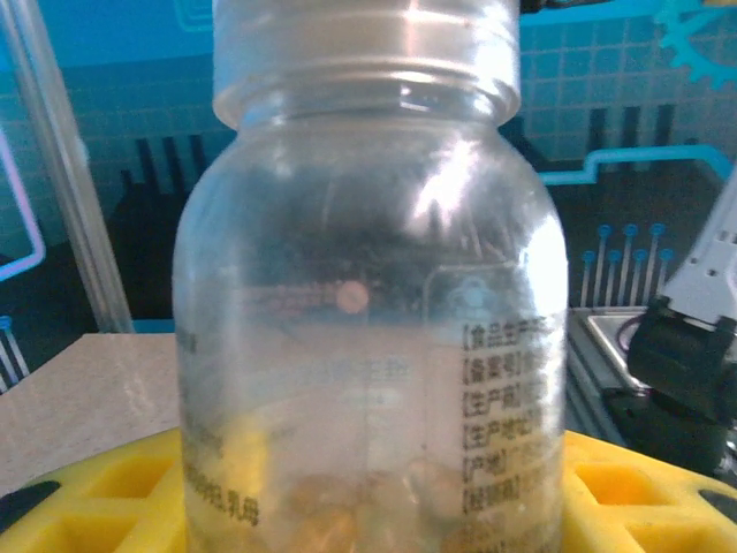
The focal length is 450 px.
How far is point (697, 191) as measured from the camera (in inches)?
24.20

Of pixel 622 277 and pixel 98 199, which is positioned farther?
pixel 98 199

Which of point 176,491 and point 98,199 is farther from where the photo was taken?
point 98,199

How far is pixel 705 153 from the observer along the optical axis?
596mm

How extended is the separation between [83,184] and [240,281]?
78.9cm

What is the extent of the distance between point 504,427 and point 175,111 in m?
0.722

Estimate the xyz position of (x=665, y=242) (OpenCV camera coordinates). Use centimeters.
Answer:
(43.0, -4.8, 64.4)

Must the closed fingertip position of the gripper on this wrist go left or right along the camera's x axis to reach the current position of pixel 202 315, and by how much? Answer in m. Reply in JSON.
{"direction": "left", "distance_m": 0.021}

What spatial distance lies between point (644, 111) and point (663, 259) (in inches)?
8.54

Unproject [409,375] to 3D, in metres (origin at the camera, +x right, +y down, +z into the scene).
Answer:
(0.004, 0.010, 0.047)

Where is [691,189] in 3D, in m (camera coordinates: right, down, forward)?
(0.448, -0.120, 0.614)

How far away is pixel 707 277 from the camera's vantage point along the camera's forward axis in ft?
1.129

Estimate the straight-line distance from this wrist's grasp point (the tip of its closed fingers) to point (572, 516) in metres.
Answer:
0.044

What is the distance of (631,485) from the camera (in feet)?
0.223

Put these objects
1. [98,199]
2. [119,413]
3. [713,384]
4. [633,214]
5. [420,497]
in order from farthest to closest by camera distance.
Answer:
[98,199] → [633,214] → [119,413] → [713,384] → [420,497]

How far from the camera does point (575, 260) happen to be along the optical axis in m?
0.668

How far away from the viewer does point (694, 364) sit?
0.336 metres

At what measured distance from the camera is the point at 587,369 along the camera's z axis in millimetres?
553

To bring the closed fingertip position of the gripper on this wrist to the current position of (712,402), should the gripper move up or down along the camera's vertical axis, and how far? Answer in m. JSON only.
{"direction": "down", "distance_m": 0.061}

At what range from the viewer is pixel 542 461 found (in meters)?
0.054

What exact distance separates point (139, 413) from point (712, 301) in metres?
0.591

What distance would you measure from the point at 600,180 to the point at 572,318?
8.05 inches

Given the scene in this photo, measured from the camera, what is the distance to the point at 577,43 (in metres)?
0.565

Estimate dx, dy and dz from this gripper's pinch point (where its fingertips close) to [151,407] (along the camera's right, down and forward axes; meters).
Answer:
(-0.267, 0.126, 0.451)

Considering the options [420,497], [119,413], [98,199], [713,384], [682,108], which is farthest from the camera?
[98,199]

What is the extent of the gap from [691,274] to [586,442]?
1.170 feet
